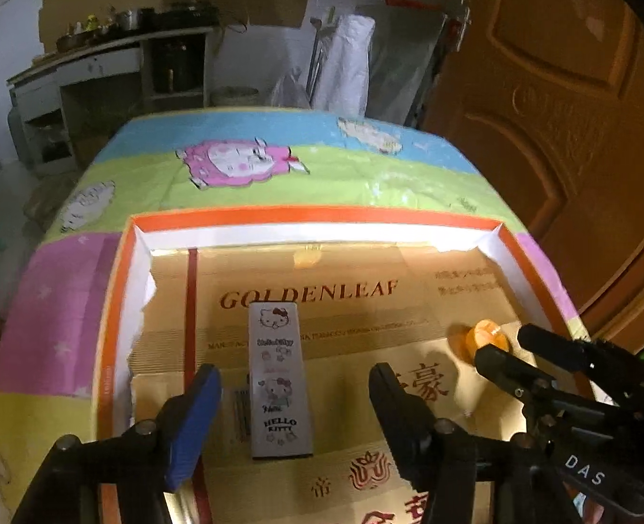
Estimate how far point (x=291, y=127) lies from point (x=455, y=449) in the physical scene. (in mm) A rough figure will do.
371 millimeters
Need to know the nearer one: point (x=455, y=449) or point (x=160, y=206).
point (x=455, y=449)
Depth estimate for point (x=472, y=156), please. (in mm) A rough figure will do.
743 millimeters
